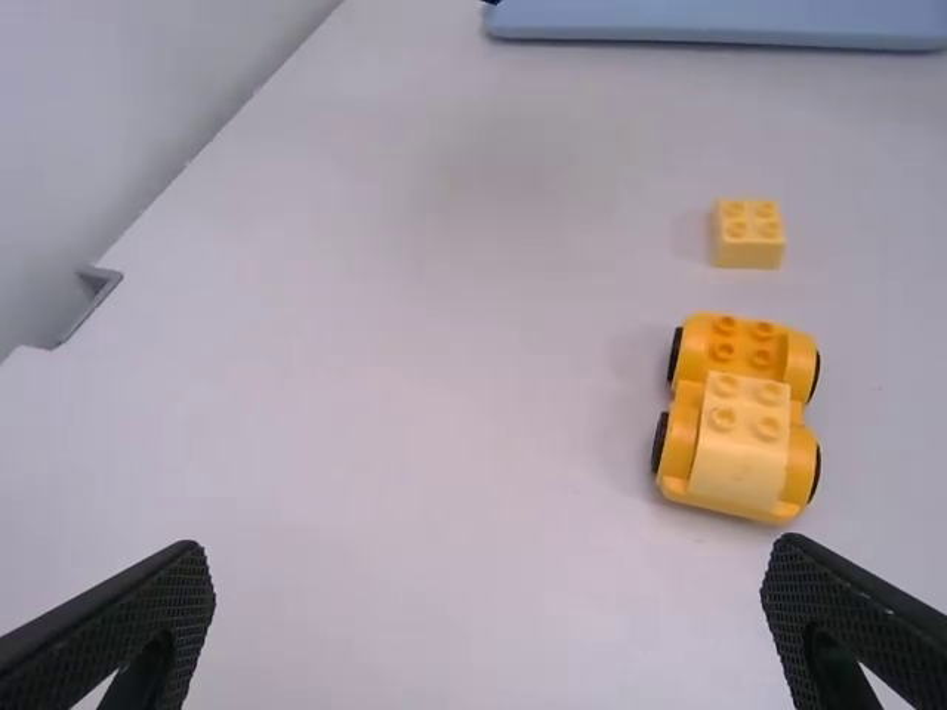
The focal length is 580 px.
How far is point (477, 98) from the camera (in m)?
0.45
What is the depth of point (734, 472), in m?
0.21
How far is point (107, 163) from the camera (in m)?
0.41
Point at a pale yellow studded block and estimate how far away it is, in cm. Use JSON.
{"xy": [747, 225], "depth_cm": 31.1}
